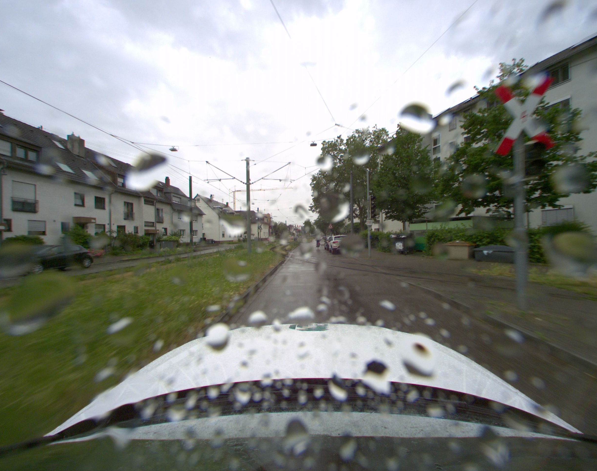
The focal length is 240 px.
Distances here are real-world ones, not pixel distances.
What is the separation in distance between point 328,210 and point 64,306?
40.3 metres

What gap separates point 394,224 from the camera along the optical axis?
3251 centimetres

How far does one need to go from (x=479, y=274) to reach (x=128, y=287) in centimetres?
1067

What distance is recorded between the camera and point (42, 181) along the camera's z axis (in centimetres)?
1958

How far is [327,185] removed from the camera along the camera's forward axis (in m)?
43.0

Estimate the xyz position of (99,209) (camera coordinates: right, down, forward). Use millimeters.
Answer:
(-20066, -2651, 24710)

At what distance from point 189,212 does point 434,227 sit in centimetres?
3258

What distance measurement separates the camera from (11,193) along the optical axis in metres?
17.6

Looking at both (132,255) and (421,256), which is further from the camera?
(132,255)

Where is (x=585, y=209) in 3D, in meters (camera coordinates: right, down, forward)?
(20.36, -1.84, 16.25)

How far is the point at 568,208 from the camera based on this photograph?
1695 centimetres

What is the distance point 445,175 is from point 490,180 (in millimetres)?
2182

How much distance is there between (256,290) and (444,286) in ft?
16.8

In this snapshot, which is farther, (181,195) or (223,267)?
(181,195)

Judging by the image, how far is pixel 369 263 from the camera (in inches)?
486

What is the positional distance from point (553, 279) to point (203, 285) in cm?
968

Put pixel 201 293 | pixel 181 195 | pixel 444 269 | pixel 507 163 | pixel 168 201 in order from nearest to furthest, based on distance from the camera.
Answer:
pixel 201 293
pixel 444 269
pixel 507 163
pixel 168 201
pixel 181 195

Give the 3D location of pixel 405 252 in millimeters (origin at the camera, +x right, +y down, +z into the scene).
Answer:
(7063, 1060, 15402)

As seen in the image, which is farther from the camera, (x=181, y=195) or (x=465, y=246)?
(x=181, y=195)

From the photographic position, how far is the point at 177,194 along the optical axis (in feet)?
130

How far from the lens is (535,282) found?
21.7ft

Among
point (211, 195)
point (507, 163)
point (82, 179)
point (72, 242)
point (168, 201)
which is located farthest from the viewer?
point (211, 195)

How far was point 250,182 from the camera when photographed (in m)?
17.4
